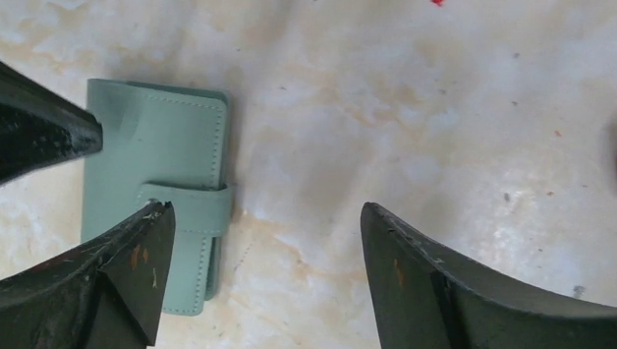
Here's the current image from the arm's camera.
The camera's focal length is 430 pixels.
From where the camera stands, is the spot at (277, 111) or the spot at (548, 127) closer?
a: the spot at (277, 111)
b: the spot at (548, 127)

b

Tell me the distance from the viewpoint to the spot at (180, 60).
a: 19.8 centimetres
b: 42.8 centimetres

a

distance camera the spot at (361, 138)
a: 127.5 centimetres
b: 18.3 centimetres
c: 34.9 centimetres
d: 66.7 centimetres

b

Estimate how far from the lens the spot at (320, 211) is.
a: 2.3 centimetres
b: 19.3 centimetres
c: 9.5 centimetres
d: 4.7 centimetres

b

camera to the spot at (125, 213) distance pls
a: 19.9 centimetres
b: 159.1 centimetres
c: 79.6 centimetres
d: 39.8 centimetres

a

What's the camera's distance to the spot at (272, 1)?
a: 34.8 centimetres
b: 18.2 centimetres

b

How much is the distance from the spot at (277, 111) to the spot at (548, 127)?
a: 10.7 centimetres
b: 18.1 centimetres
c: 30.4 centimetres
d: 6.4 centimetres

a

